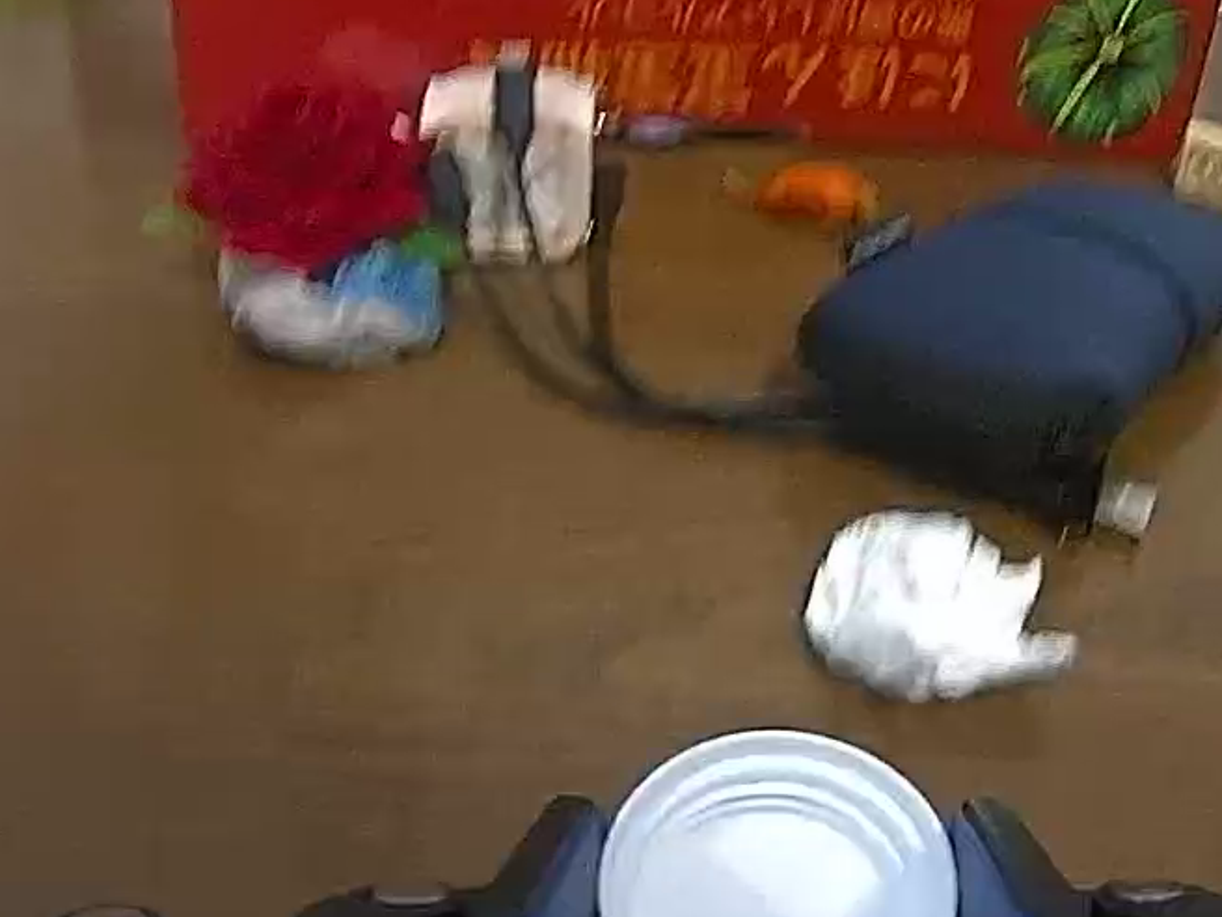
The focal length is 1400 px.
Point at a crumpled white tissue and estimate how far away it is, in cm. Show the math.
Location: (926, 601)
Endpoints: (803, 632), (1041, 577)
Apparent size = sqrt((1041 - 803)**2 + (632 - 577)**2) = 244 px
Actual size ~ 4.3 cm
Distance from the camera = focal length * actual size / apparent size = 1400 * 4.3 / 244 = 24.7 cm
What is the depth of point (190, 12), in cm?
35.8
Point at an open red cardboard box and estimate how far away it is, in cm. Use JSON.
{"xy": [693, 41], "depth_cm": 39.8}
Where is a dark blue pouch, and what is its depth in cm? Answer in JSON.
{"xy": [1027, 334], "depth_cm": 27.7}
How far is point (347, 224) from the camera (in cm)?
30.3
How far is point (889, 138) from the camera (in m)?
0.432
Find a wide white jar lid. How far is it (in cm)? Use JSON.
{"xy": [775, 899], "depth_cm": 13.3}
